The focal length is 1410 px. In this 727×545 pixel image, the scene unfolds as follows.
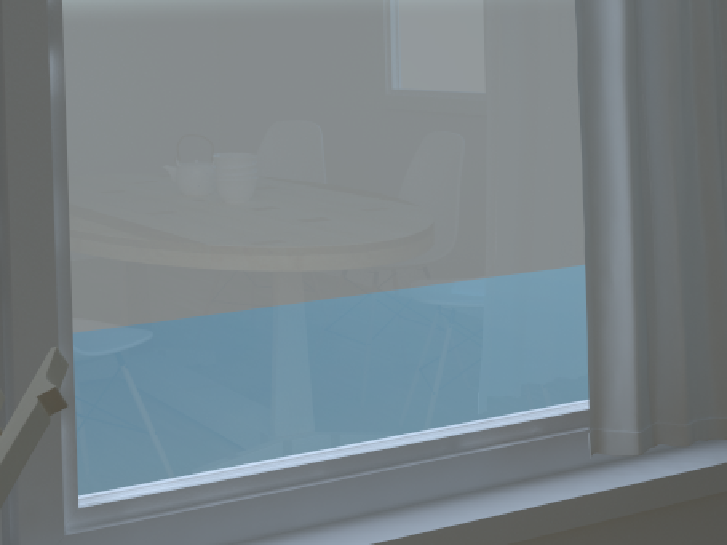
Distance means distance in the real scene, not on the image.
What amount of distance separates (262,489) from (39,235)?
0.55 meters

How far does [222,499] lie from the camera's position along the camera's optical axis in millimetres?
2181

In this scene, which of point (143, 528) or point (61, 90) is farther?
point (143, 528)

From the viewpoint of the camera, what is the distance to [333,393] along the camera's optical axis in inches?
89.6

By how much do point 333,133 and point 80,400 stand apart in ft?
1.83

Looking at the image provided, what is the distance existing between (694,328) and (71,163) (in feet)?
3.45

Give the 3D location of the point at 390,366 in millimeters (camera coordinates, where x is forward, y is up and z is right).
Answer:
(2327, -148, 42)

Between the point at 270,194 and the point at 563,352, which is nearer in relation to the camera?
the point at 270,194

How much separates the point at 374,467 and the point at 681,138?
28.4 inches

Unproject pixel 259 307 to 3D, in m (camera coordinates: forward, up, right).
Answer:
(2.19, -0.05, -0.16)

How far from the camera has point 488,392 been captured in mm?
2435

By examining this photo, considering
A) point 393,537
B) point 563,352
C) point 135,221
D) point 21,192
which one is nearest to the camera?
point 21,192

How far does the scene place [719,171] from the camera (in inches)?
92.9

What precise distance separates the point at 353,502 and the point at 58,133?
755 mm

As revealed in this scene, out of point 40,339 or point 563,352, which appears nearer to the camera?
point 40,339

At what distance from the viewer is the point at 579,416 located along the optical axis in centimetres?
252

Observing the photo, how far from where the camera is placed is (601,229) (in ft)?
7.65

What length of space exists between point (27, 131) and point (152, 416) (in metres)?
0.47

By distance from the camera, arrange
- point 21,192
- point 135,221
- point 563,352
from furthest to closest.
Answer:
1. point 563,352
2. point 135,221
3. point 21,192

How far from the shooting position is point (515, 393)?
2.46 m

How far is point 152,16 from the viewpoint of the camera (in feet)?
6.65

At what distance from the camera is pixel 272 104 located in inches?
84.6

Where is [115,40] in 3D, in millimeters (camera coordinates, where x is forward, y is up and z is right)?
(2003, 331, -357)
